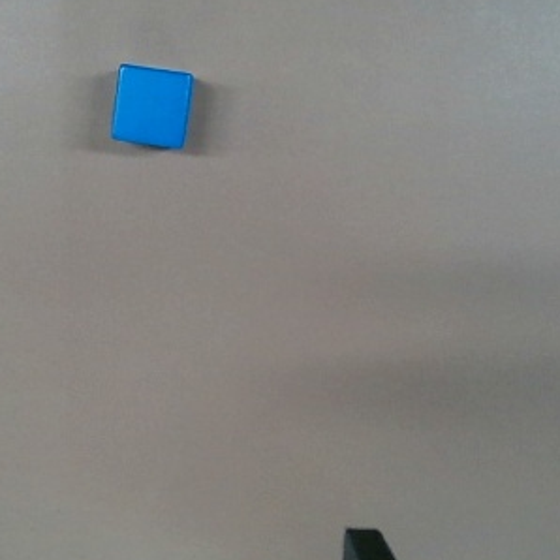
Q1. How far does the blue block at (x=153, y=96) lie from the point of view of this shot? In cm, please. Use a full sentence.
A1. In this image, the depth of the blue block at (x=153, y=96) is roughly 48.4 cm.

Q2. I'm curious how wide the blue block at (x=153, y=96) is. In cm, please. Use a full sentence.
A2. The true width of the blue block at (x=153, y=96) is 4.9 cm.

